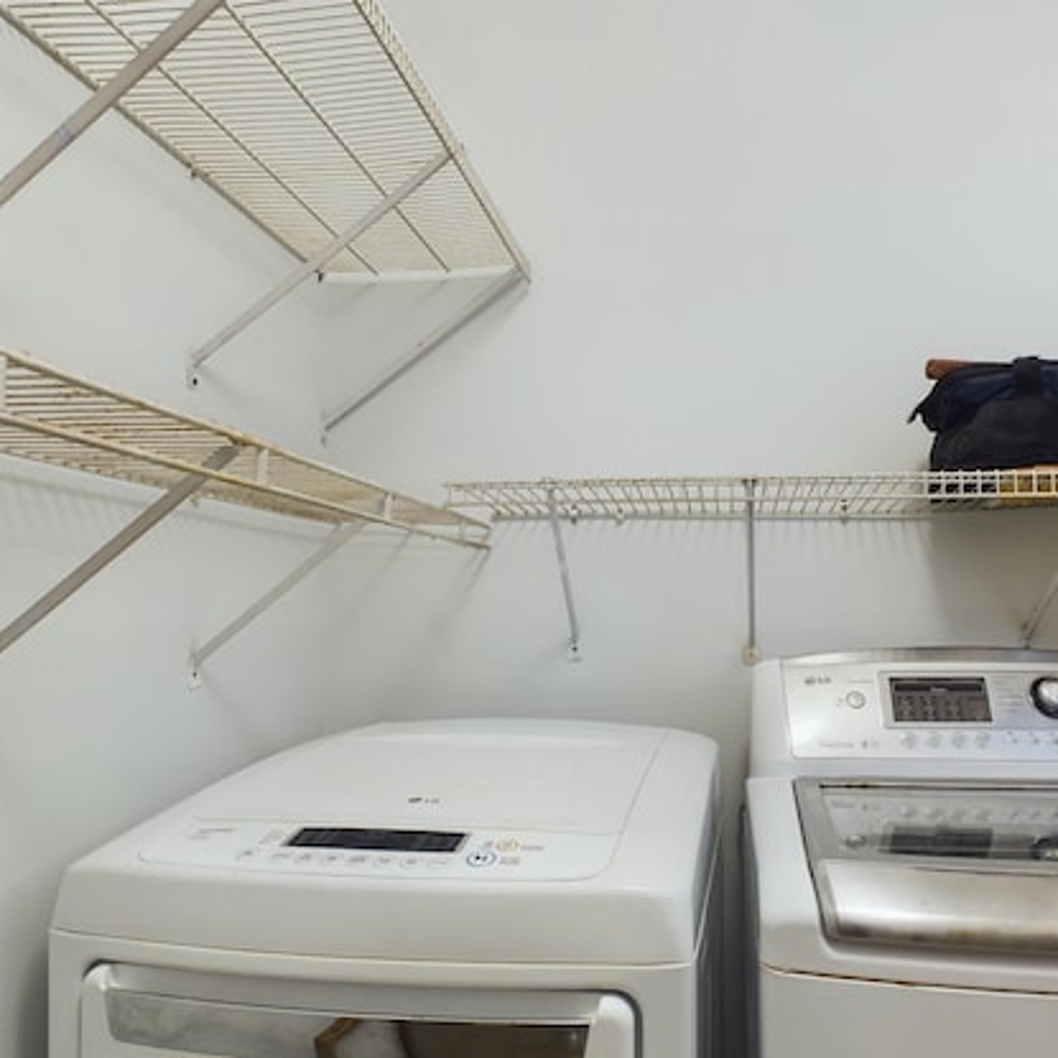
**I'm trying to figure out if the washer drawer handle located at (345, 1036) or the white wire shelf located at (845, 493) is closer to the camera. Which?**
The washer drawer handle

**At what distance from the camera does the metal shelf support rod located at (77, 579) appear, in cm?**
84.9 cm

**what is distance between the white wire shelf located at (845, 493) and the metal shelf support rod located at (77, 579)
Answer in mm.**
1030 mm

